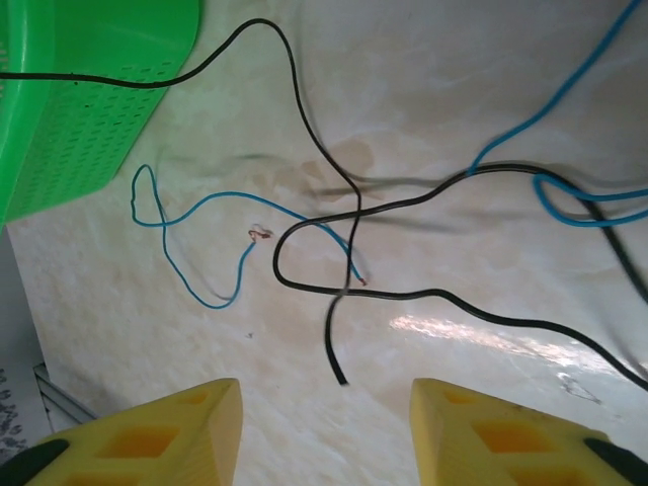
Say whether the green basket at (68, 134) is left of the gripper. Yes.
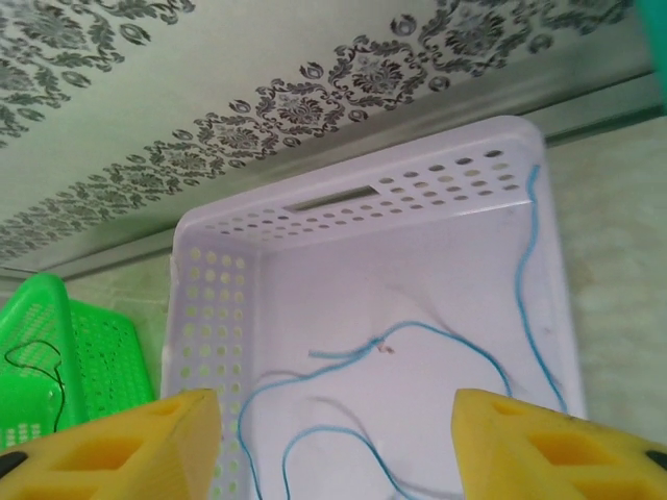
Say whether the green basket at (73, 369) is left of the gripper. Yes.
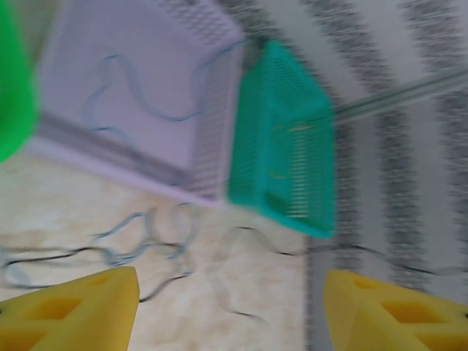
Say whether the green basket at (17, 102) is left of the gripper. Yes.
